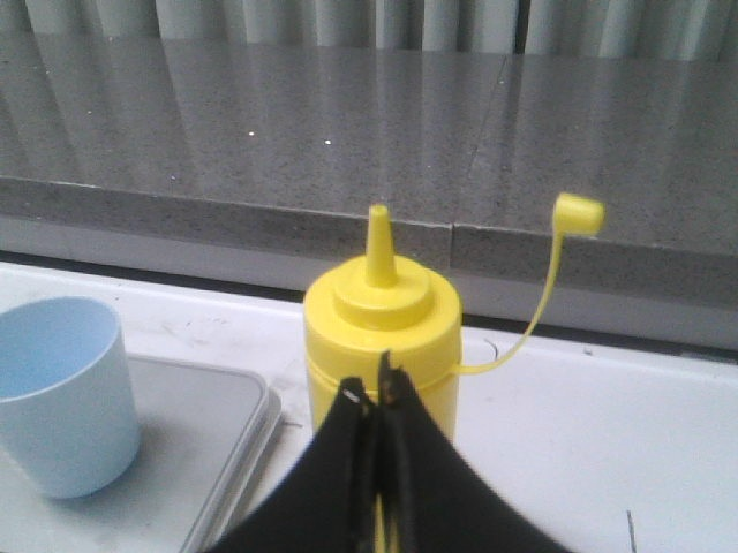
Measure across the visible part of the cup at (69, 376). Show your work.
True span ≈ 9.9 cm
Edges: (69, 297), (69, 497)
Span in the image = 497 − 297 = 200 px
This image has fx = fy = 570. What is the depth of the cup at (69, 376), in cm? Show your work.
Distance = focal length × true span / span in the image = 570 × 9.9 / 200 = 28.2 cm
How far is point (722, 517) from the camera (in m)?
0.317
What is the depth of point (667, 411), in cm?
38.5
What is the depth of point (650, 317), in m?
0.433
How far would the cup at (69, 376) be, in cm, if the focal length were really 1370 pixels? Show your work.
Distance = focal length × true span / span in the image = 1370 × 9.9 / 200 = 67.8 cm
